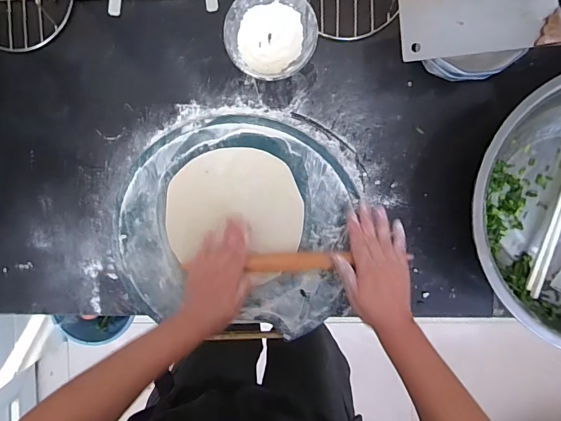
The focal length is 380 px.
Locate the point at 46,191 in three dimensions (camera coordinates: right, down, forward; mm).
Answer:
(-354, -28, 550)

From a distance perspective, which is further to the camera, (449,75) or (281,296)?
(281,296)

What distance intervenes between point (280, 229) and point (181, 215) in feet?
0.478

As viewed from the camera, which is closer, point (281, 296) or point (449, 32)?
point (449, 32)

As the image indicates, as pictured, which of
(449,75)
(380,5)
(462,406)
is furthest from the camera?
(380,5)

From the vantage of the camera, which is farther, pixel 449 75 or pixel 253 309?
pixel 253 309

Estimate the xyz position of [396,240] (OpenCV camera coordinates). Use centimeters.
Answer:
(15.3, 3.9, 53.1)

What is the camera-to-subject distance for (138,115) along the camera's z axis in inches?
21.61

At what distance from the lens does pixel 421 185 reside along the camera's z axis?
57.3 cm

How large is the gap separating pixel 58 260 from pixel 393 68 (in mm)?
573

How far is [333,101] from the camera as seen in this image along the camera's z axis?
556 millimetres

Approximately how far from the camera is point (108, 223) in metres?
0.555

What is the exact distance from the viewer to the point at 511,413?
152.5cm

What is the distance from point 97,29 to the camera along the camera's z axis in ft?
1.764

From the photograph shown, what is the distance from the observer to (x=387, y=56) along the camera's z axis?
22.07 inches

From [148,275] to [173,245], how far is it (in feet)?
0.199

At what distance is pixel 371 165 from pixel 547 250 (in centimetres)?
26.2

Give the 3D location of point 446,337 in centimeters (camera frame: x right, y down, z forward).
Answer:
(67.7, 52.2, 166.3)

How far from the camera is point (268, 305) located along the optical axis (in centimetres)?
56.0

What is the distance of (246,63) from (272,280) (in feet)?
1.010

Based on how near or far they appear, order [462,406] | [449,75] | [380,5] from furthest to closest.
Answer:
[380,5], [449,75], [462,406]

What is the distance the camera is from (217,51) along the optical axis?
1.793 feet

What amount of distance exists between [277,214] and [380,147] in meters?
0.177
